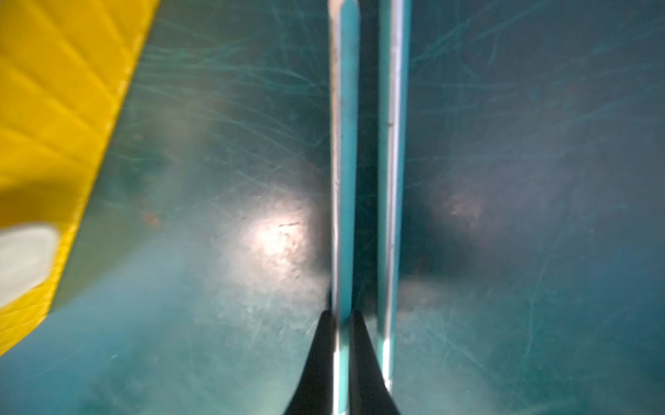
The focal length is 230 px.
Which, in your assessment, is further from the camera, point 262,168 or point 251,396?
point 251,396

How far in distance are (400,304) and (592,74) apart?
0.277 feet

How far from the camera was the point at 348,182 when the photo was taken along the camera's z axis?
74 millimetres

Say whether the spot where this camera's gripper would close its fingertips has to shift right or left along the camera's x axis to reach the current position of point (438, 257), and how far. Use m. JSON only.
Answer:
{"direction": "right", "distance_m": 0.033}

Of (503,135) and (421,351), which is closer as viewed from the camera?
(503,135)

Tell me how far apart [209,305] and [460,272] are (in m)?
0.104

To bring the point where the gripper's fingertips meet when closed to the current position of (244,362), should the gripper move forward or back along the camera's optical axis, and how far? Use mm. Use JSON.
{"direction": "forward", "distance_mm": 22}

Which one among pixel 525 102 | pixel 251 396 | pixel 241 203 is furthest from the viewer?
pixel 251 396

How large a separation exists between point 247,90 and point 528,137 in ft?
0.263

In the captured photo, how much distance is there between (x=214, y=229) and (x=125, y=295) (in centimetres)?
6.3

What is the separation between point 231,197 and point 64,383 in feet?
0.583

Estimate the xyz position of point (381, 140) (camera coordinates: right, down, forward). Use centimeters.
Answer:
(1.5, -1.6, 6.9)

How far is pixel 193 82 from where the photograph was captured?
69 millimetres

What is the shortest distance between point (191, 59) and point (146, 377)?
16.0 cm

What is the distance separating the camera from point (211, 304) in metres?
0.103

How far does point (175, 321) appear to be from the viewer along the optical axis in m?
0.110

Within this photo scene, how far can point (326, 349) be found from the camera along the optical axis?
0.257ft

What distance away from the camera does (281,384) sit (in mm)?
120

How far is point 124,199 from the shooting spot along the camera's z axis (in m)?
0.087

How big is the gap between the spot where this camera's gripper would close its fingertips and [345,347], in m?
0.006

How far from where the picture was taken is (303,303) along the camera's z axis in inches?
3.81

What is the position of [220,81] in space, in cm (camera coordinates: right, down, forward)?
(-3.2, -3.2, 6.8)

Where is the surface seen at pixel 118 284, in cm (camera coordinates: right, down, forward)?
(-9.6, 3.5, 10.5)

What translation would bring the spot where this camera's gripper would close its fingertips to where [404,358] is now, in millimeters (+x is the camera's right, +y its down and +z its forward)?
(27, 14, 8)

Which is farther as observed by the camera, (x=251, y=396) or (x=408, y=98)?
(x=251, y=396)

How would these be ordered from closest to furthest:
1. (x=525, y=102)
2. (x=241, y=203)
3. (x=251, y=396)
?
1. (x=525, y=102)
2. (x=241, y=203)
3. (x=251, y=396)

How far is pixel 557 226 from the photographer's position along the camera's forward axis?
0.240 ft
